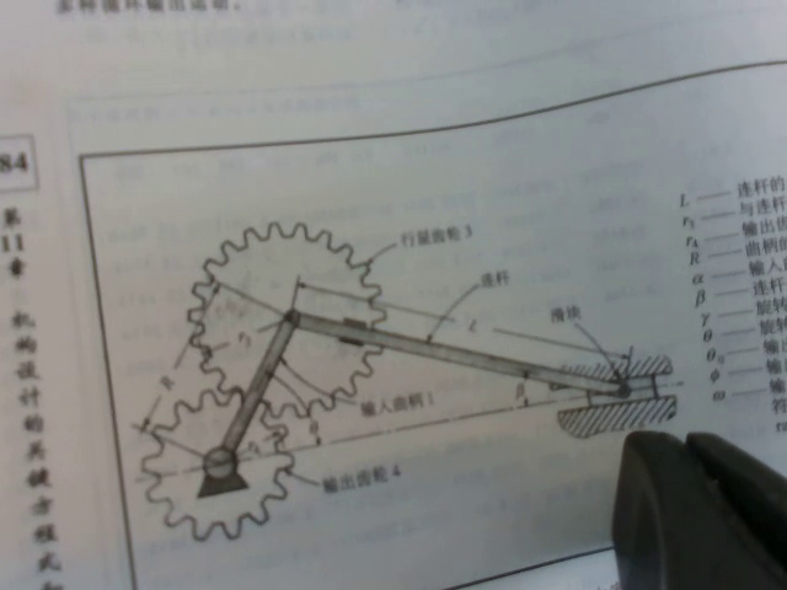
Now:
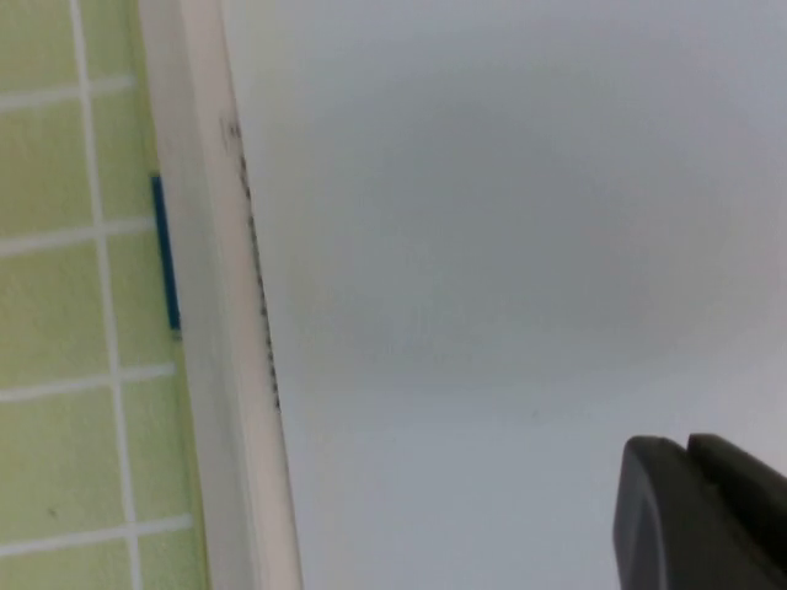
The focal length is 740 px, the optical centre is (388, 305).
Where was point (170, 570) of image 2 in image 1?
out of view
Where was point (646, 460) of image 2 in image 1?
on the gripper
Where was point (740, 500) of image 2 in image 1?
on the gripper
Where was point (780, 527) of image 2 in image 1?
on the gripper
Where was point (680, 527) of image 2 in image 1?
on the gripper
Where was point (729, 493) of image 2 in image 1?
on the gripper
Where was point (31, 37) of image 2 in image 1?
out of view
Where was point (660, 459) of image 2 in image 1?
on the gripper
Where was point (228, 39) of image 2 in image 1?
out of view
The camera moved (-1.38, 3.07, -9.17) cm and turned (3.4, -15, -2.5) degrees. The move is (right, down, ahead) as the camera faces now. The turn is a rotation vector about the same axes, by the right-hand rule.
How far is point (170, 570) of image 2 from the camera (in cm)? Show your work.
Match in image 1: out of view, so can't triangulate
Estimated depth ≈ 24.0 cm
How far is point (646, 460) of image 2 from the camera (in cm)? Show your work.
Match in image 1: it moves with the camera, so can't triangulate
Estimated depth ≈ 10.2 cm
